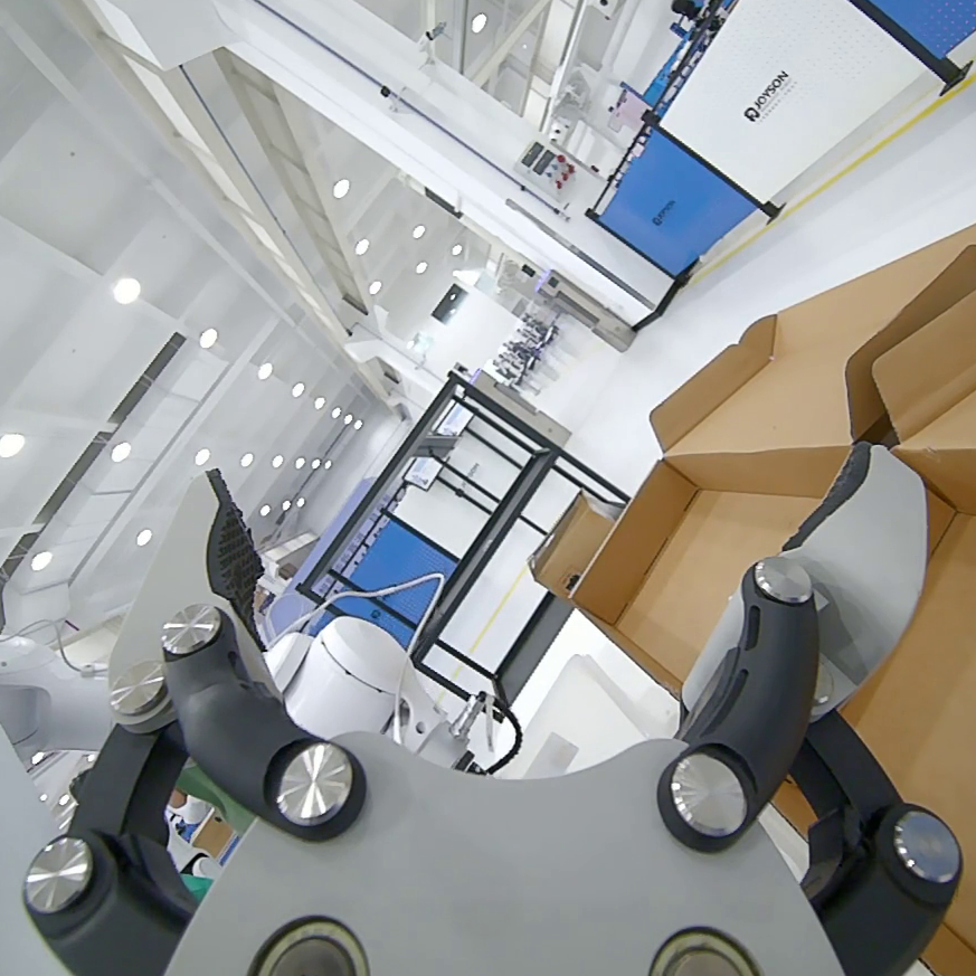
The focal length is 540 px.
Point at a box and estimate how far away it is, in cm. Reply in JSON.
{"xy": [587, 519], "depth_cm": 161.5}
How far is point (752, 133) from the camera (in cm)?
348.3
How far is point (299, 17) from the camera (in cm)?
254.9
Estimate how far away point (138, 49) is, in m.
2.290
